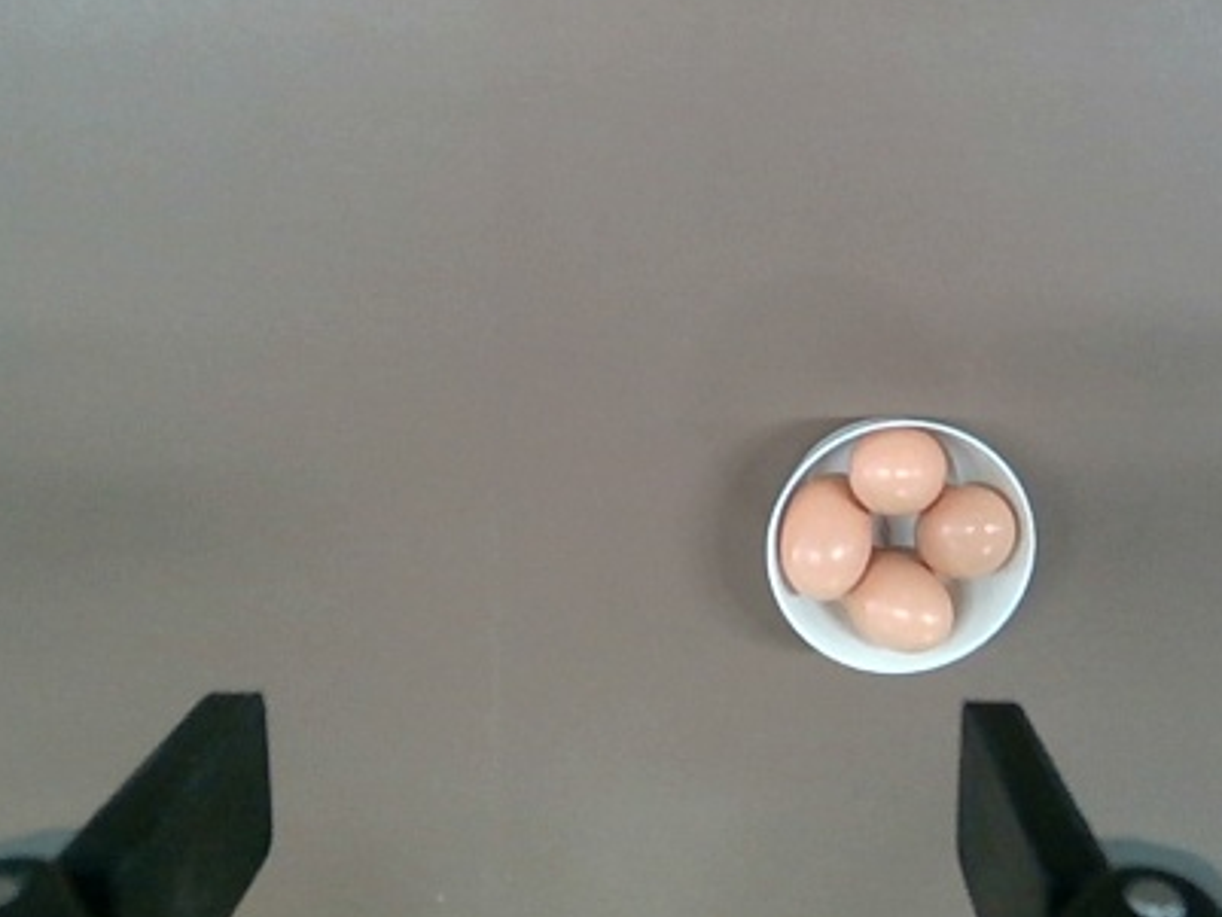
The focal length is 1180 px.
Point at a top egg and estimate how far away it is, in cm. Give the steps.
Location: (894, 461)
Edge pixels: (851, 470), (946, 470)
Span in the image = 946 − 851 = 95 px
True span ≈ 4.1 cm
Depth = focal length × true span ÷ span in the image = 1180 × 4.1 ÷ 95 = 50.9 cm
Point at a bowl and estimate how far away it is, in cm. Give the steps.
Location: (982, 604)
Edge pixels: (766, 545), (1034, 545)
Span in the image = 1034 − 766 = 268 px
True span ≈ 12.0 cm
Depth = focal length × true span ÷ span in the image = 1180 × 12.0 ÷ 268 = 52.8 cm
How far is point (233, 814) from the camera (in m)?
0.139
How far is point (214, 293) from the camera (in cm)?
54.0
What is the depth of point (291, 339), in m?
0.544
